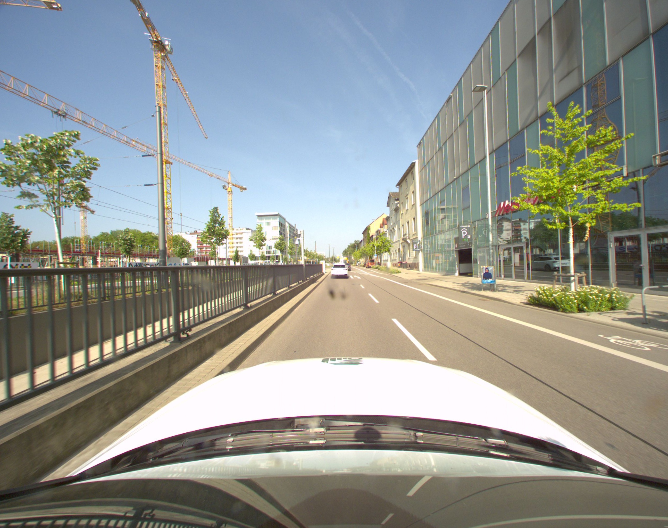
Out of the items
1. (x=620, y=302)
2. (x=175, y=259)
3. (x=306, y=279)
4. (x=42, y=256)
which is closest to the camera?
(x=620, y=302)

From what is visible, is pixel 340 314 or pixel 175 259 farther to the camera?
pixel 175 259

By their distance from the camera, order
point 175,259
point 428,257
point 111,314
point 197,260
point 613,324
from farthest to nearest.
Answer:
point 197,260
point 175,259
point 428,257
point 613,324
point 111,314

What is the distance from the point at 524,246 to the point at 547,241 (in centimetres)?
3080

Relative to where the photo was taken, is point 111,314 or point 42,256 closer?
point 111,314

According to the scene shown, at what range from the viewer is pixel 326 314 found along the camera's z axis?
7643mm

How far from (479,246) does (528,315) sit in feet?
47.5

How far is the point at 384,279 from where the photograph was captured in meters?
24.7

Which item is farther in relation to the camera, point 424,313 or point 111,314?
point 424,313

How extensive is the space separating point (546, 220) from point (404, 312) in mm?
6142

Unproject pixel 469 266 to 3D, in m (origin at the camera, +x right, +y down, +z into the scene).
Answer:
(12.89, 0.40, 24.63)

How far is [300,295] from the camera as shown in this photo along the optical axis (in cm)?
1102

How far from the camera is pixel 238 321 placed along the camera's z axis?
490 cm

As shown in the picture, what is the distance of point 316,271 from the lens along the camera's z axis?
2295 cm

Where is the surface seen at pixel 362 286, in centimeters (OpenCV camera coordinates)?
(166, 163, 1707)

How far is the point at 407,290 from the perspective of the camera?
14.4 metres

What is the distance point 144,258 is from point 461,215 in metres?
66.8

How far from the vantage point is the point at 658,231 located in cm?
878

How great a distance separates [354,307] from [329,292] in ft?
15.3

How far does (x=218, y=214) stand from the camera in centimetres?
1843

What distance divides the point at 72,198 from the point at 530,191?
15521 millimetres

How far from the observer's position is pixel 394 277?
27.3 metres

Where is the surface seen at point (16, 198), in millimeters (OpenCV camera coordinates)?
(-9854, -1944, 7646)
